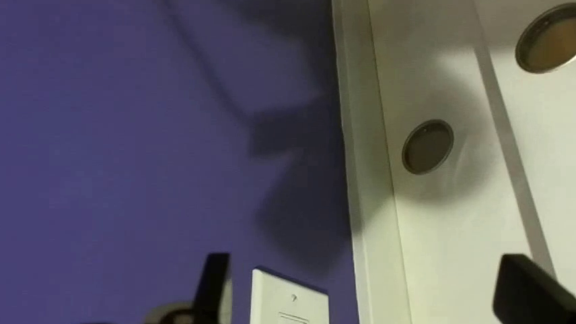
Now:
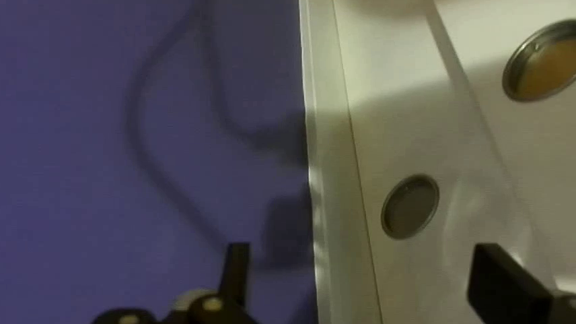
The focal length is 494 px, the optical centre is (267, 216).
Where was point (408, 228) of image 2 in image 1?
[424, 165]
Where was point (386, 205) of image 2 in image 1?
[407, 143]
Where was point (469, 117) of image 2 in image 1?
[484, 76]
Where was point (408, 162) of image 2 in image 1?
[428, 108]
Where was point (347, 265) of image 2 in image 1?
[373, 196]
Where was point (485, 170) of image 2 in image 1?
[493, 125]
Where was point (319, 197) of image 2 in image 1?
[352, 138]
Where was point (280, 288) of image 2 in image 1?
[323, 216]
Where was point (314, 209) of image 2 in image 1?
[347, 148]
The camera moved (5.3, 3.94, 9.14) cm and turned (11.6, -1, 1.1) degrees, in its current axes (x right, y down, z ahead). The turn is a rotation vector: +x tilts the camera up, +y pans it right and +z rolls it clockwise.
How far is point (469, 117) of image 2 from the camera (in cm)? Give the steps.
Match in image 1: (484, 76)
Lens distortion: small
With the camera's turn undone = (484, 76) rotated by (-11.6, 1, -1.1) degrees = (485, 175)
Disparity in y = 175 - 117 = 58 px
Pixels from centre = 175 - 216 = -41 px
Depth = (focal length * move down - pixels from centre * move ahead) / disparity = (494 * 3.94 - (-41) * 9.14) / 58 = (1946.36 - (-374.74)) / 58 = 2321.1 / 58 = 40.0 cm
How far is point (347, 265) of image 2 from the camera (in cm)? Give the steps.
Match in image 1: (373, 196)
Lens distortion: small
With the camera's turn undone = (373, 196) rotated by (-11.6, 1, -1.1) degrees = (384, 295)
Disparity in x = 384 - 347 = 37 px
Pixels from centre = 384 - 267 = 117 px
Depth = (focal length * move right - pixels from centre * move ahead) / disparity = (494 * 5.3 - 117 * 9.14) / 37 = (2618.2 - 1069.38) / 37 = 1548.82 / 37 = 41.9 cm
